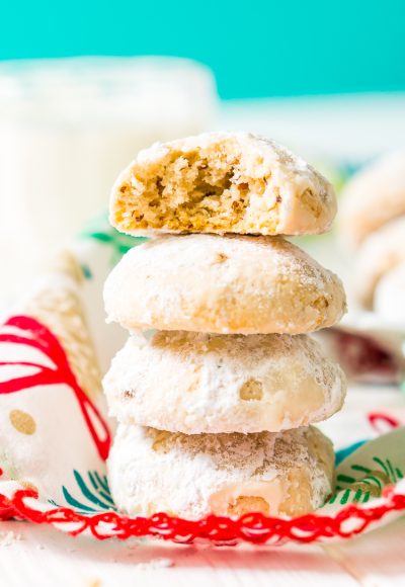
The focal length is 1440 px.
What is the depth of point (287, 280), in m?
0.264
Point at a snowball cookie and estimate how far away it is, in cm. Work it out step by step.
Pixel: (223, 382)
Edges: (103, 382), (344, 384)
Apparent size = √((344 − 103)² + (384 − 382)²) = 241 px
Physical size ≈ 4.5 cm
Depth = focal length × physical size / apparent size = 1440 × 4.5 / 241 = 26.9 cm
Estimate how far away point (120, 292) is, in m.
0.271
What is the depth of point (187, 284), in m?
0.261
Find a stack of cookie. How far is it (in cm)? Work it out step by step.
Pixel: (223, 331)
Edges: (220, 134), (223, 513)
Apparent size = √((223 − 220)² + (513 − 134)²) = 379 px
Physical size ≈ 7.1 cm
Depth = focal length × physical size / apparent size = 1440 × 7.1 / 379 = 27.0 cm
